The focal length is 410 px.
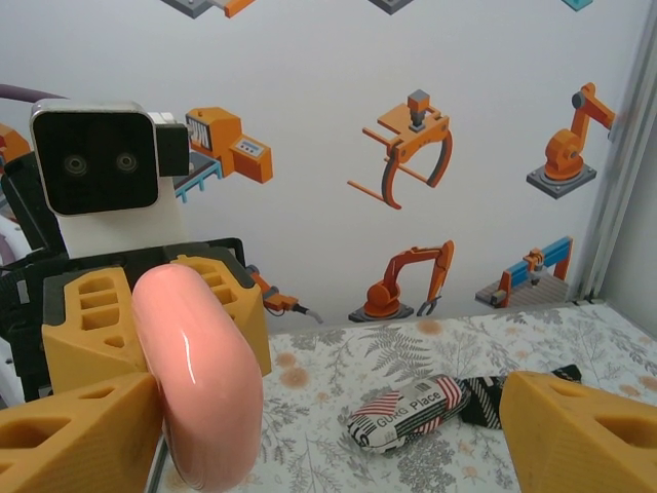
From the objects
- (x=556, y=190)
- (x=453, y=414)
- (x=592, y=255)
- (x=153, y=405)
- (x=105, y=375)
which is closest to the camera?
(x=153, y=405)

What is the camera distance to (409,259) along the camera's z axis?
72.2 centimetres

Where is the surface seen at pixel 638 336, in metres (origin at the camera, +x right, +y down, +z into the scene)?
(0.484, 0.142, 0.629)

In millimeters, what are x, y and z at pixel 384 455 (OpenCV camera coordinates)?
(62, 238, 455)

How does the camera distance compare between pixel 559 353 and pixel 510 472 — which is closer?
pixel 510 472

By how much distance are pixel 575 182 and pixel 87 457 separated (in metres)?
0.797

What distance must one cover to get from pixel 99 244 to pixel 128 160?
0.133ft

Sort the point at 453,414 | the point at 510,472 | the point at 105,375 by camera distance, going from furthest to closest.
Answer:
the point at 453,414
the point at 510,472
the point at 105,375

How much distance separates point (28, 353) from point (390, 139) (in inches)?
21.82

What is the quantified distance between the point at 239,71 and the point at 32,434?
56.6 centimetres

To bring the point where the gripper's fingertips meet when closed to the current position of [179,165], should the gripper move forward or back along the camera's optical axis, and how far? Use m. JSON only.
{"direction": "forward", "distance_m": 0.091}

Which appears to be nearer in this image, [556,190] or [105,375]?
[105,375]

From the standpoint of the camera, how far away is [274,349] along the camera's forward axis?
2.054 ft

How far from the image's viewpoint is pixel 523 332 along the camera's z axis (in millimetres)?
647

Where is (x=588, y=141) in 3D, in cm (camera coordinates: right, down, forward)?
(43.1, -17.4, 66.7)

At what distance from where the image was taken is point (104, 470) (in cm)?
7.2

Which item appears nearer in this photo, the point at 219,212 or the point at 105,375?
the point at 105,375

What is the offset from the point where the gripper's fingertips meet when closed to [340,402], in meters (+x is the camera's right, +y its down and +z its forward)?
(0.013, 0.170, 0.433)

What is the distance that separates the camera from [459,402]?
49.2 cm

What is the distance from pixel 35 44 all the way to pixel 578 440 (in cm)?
68.5

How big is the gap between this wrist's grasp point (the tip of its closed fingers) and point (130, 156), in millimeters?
130

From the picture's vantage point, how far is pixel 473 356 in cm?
59.8

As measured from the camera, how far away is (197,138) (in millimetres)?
592

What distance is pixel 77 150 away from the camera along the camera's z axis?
0.154 m

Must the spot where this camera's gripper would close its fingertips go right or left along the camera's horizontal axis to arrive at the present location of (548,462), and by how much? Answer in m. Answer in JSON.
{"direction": "right", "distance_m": 0.041}

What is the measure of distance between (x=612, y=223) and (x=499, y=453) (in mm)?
495

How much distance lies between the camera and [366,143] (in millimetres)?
626
